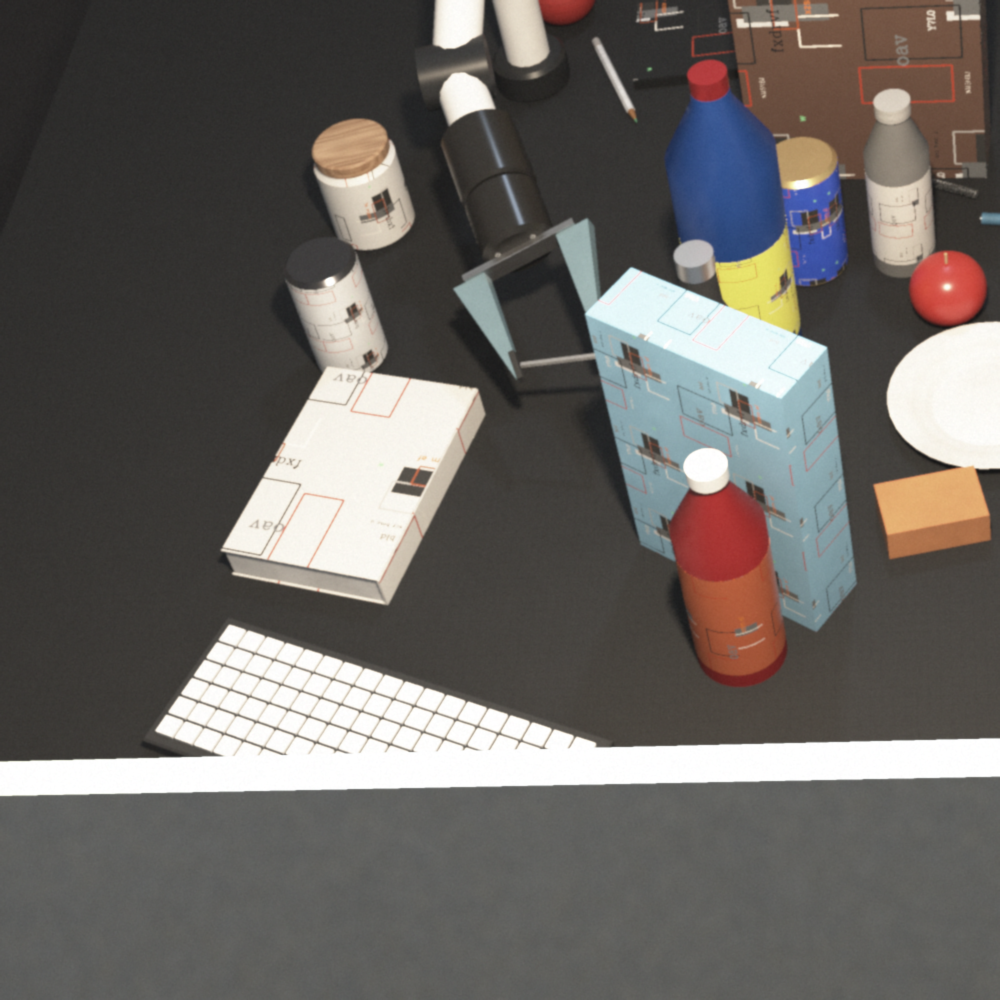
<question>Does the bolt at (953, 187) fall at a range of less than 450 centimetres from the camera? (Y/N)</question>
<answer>Y.</answer>
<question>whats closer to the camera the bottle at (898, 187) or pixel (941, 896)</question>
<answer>Pixel (941, 896).</answer>
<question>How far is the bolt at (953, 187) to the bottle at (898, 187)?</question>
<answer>Around 15 centimetres.</answer>
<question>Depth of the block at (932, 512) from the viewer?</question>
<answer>Around 163 centimetres.</answer>
